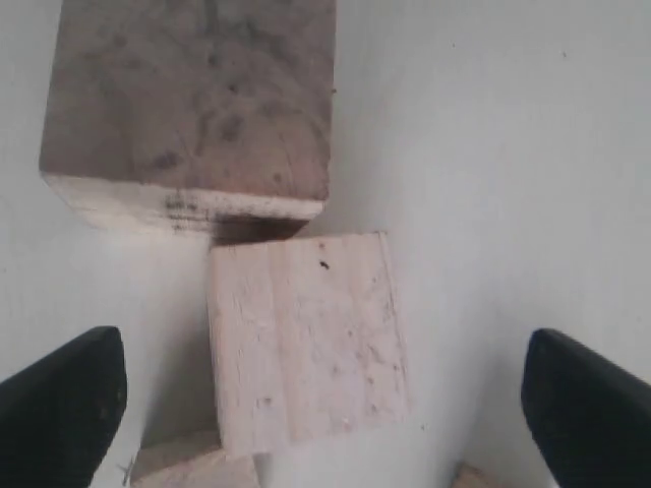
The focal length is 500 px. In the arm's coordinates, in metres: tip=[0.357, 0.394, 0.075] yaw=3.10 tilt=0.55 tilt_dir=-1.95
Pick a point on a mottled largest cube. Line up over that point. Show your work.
Mottled largest cube: at (194, 102)
Spot straight below the gripper: (306, 354)
Offset right in the image ≈ -0.036 m
Offset up in the image ≈ 0.071 m
Image right, in the arm's axes = (cos(yaw), sin(yaw)) = (cos(3.10), sin(3.10)) = (-0.999, 0.042)
Image up, in the arm's axes = (-sin(yaw), cos(yaw)) = (-0.042, -0.999)
Move = offset right * image right + offset up * image up = -0.036 * (-0.999, 0.042) + 0.071 * (-0.042, -0.999) = (0.033, -0.072) m
Target = tip + move = (0.357, 0.394) + (0.033, -0.072) = (0.390, 0.322) m
Distance to move = sqrt(0.033^2 + (-0.072)^2) = 0.079 m
Lined up to begin with (within 0.02 m)? 0.079 >= 0.02, so no
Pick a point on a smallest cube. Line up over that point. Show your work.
Smallest cube: at (194, 463)
Spot straight below the gripper: (306, 354)
Offset right in the image ≈ -0.031 m
Offset up in the image ≈ -0.036 m
Image right, in the arm's axes = (cos(yaw), sin(yaw)) = (cos(3.10), sin(3.10)) = (-0.999, 0.042)
Image up, in the arm's axes = (-sin(yaw), cos(yaw)) = (-0.042, -0.999)
Move = offset right * image right + offset up * image up = -0.031 * (-0.999, 0.042) + (-0.036) * (-0.042, -0.999) = (0.032, 0.035) m
Target = tip + move = (0.357, 0.394) + (0.032, 0.035) = (0.389, 0.429) m
Distance to move = sqrt(0.032^2 + 0.035^2) = 0.047 m
Lined up to begin with (within 0.02 m)? 0.047 >= 0.02, so no
